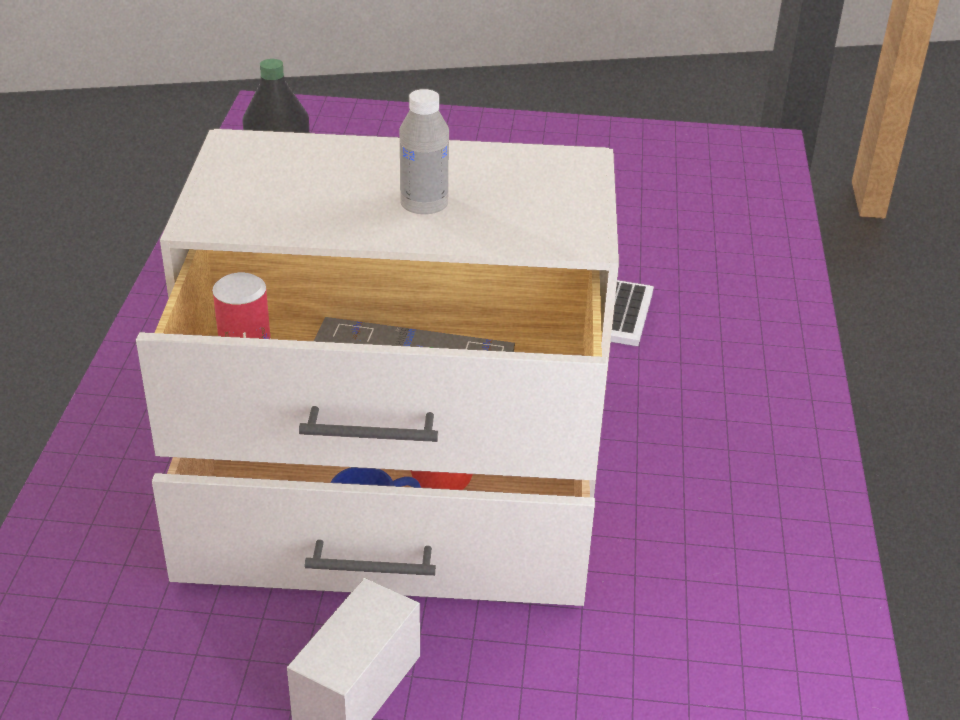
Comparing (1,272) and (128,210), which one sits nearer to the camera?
(1,272)

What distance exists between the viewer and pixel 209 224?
1378 mm

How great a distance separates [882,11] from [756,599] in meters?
2.99

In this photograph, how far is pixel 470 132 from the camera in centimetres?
223.3

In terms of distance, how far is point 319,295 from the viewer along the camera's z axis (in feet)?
4.89

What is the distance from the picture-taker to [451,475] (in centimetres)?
147.8

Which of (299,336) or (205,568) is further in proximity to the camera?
(299,336)

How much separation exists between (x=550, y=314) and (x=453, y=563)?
307 mm

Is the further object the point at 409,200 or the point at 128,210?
the point at 128,210

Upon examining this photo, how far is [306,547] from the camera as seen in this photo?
4.480ft

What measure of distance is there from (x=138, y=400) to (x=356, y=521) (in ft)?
1.50

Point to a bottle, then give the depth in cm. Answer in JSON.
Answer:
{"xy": [424, 155], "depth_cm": 136.1}

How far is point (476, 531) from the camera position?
133.8 centimetres

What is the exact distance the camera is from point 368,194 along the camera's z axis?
143.4 centimetres

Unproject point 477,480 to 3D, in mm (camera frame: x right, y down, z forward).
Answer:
(-3, 140, 1543)

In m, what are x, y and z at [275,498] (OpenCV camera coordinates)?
(-0.204, 0.138, 1.325)

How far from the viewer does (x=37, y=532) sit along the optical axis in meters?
1.48

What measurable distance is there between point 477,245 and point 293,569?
38.9cm
